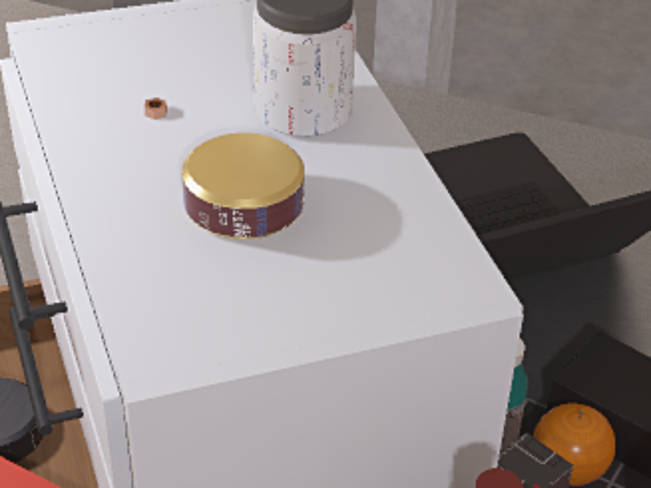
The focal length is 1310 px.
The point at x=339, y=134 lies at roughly 3 feet from the camera.
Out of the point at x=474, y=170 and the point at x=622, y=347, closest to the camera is the point at x=622, y=347.
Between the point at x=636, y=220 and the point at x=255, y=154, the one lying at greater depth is the point at x=636, y=220.
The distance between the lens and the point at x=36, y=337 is 4 feet.
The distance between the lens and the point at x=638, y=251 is 5 feet.
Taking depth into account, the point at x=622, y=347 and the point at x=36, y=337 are 2 feet apart.
